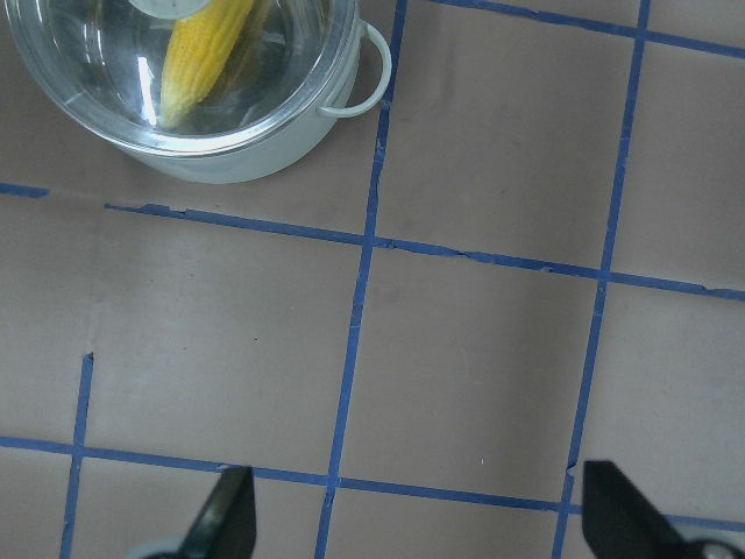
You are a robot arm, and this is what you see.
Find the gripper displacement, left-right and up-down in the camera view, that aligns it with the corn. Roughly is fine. Relative to where the gripper currently aims, the corn lies 143 millimeters to the left and 212 millimeters up.
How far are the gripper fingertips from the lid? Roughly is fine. Measured at the fingertips, my distance to the lid is 372 millimeters.
